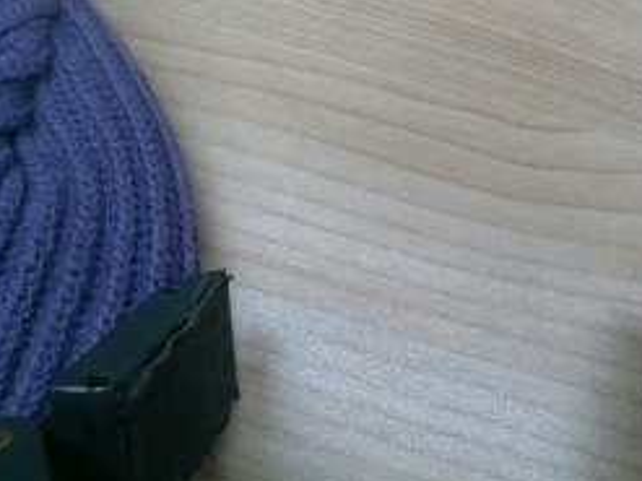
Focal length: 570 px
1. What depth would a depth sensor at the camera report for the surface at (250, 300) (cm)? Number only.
11.1
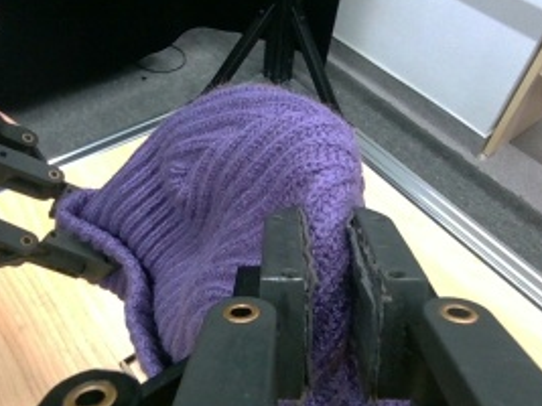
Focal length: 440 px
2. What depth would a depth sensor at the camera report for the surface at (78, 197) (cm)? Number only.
22.0
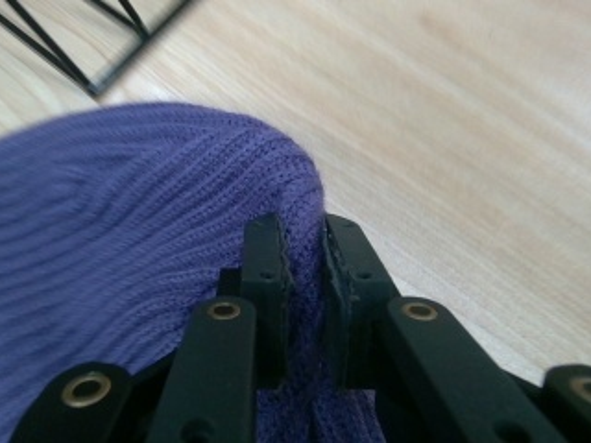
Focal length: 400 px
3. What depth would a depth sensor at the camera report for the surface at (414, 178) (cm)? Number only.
15.4
